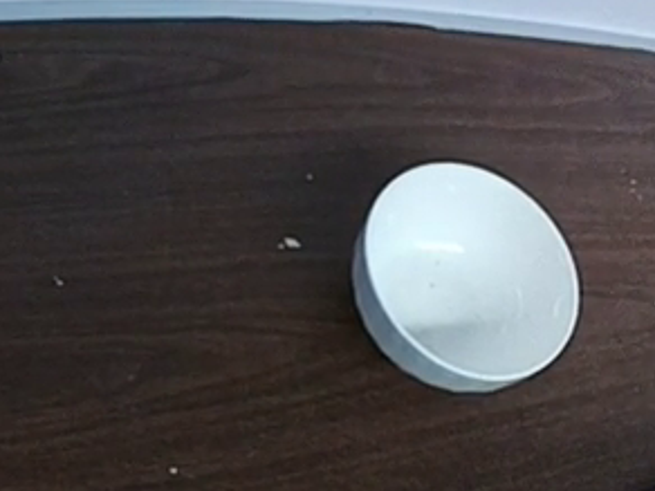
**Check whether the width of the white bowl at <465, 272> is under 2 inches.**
no

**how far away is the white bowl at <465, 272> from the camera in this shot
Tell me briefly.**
Approximately 16.1 inches.

